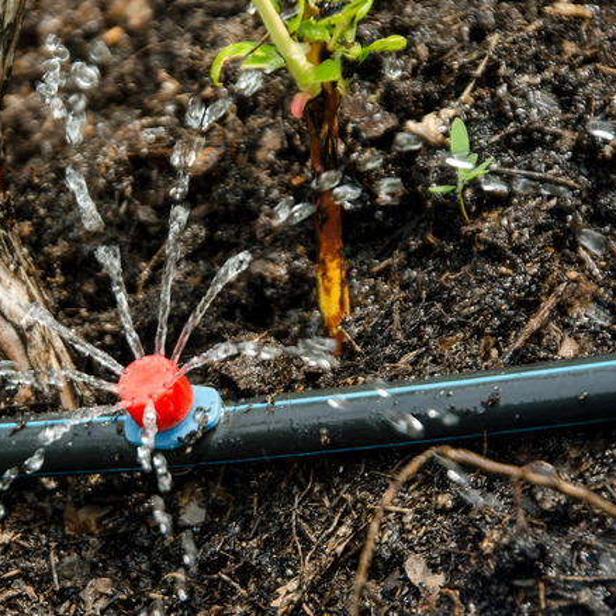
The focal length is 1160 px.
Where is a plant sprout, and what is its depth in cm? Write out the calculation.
Pixel: (462, 165)
Endpoints: (460, 118), (462, 217)
Span in the image = √((462 - 460)² + (217 - 118)²) = 99 px
Real span ≈ 2.8 cm
Distance = focal length × real span / span in the image = 1160 × 2.8 / 99 = 32.8 cm
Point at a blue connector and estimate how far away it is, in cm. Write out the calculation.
Pixel: (186, 425)
Endpoints: (130, 443), (220, 404)
Span in the image = √((220 - 130)² + (443 - 404)²) = 98 px
Real span ≈ 2.7 cm
Distance = focal length × real span / span in the image = 1160 × 2.7 / 98 = 32.0 cm
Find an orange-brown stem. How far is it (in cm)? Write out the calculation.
Pixel: (328, 217)
Endpoints: (325, 85), (336, 352)
Span in the image = √((336 - 325)² + (352 - 85)²) = 267 px
Real span ≈ 7.7 cm
Distance = focal length × real span / span in the image = 1160 × 7.7 / 267 = 33.5 cm
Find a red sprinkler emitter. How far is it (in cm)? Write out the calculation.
Pixel: (166, 402)
Endpoints: (121, 376), (211, 428)
Span in the image = √((211 - 121)² + (428 - 376)²) = 104 px
Real span ≈ 2.7 cm
Distance = focal length × real span / span in the image = 1160 × 2.7 / 104 = 30.1 cm
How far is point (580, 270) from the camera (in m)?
0.328
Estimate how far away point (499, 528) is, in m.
0.289
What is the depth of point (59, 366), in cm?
34.1
